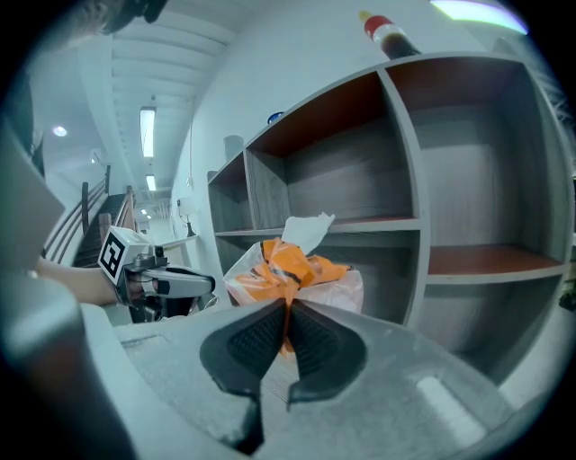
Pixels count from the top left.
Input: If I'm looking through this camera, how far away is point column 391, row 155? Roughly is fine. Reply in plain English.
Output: Point column 391, row 155 has a depth from the camera of 208 mm.
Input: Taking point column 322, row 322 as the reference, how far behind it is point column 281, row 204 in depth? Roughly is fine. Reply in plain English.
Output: From the viewpoint, point column 281, row 204 is farther than point column 322, row 322 by approximately 304 mm.
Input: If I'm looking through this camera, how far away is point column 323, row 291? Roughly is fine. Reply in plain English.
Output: Along the camera's viewing axis, point column 323, row 291 is 112 mm out.
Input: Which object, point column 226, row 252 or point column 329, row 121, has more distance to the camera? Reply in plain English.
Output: Of point column 226, row 252 and point column 329, row 121, the one farther from the camera is point column 226, row 252.
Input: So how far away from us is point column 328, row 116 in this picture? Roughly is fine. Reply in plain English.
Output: The z-distance from the camera to point column 328, row 116 is 208 mm.
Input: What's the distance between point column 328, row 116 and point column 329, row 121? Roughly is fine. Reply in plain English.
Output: The distance of point column 328, row 116 from point column 329, row 121 is about 18 mm.
